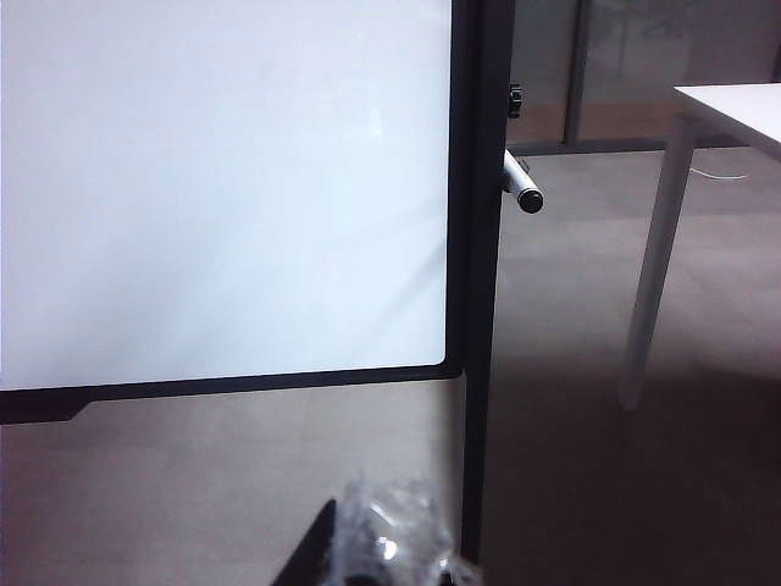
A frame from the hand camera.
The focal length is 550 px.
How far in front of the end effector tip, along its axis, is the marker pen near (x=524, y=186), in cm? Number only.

28.4

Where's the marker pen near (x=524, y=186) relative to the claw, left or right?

right

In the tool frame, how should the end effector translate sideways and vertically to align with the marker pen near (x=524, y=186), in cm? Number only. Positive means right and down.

(8.5, 4.9)

